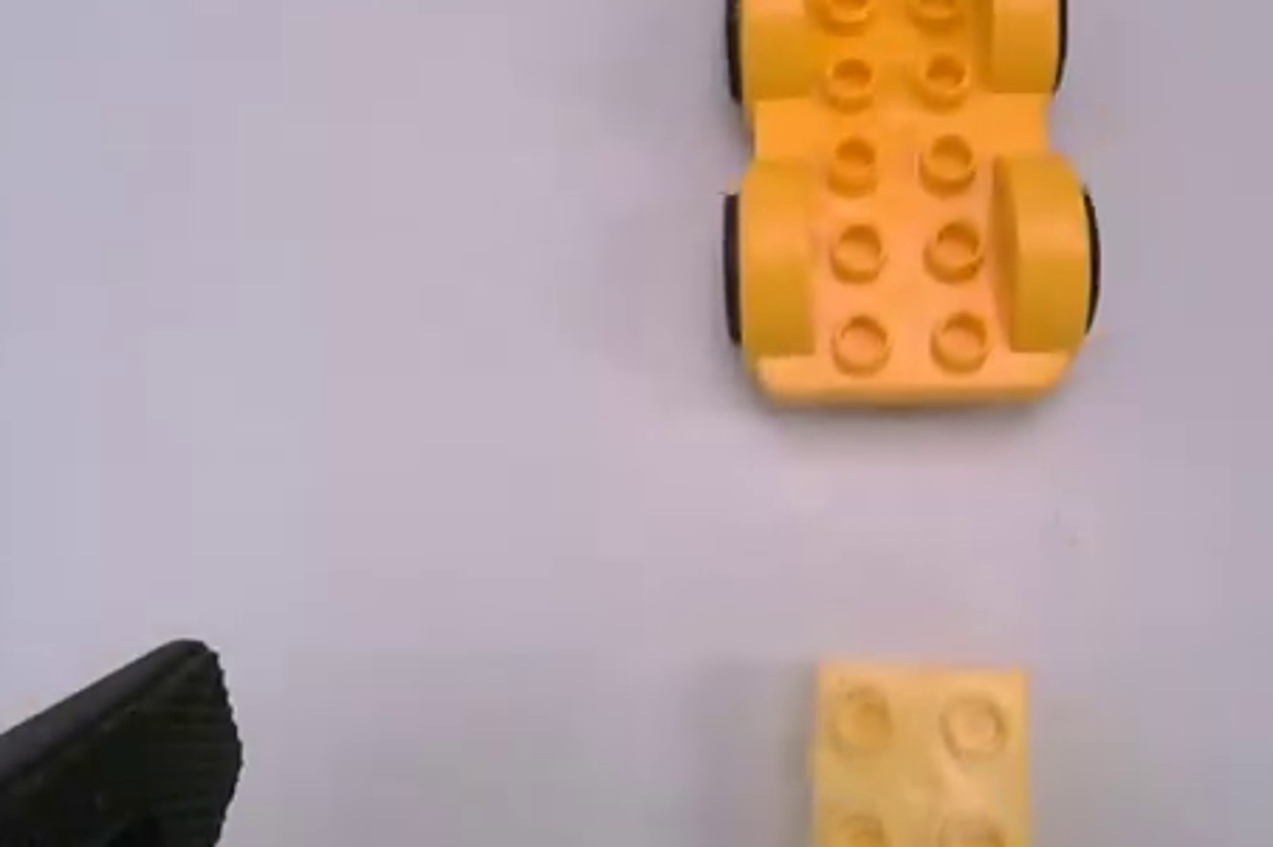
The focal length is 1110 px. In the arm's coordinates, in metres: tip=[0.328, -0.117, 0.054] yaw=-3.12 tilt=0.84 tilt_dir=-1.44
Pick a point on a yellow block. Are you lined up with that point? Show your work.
Yellow block: pixel (918, 758)
Spot straight below the gripper: (822, 713)
Error right in the picture ≈ 0.014 m
Error up in the picture ≈ -0.006 m
Picture right, in the arm's axes = (cos(yaw), sin(yaw)) = (cos(-3.12), sin(-3.12)) = (-1.000, -0.022)
Picture up, in the arm's axes = (-sin(yaw), cos(yaw)) = (0.022, -1.000)
Move = error right × picture right + error up × picture up = 0.014 × (-1.000, -0.022) + (-0.006) × (0.022, -1.000) = (-0.014, 0.006) m
New position = tip + move = (0.328, -0.117) + (-0.014, 0.006) = (0.314, -0.111) m
Length of the move = √((-0.014)² + 0.006²) = 0.015 m
Lined up (within 0.02 m)? 0.015 < 0.02, so yes
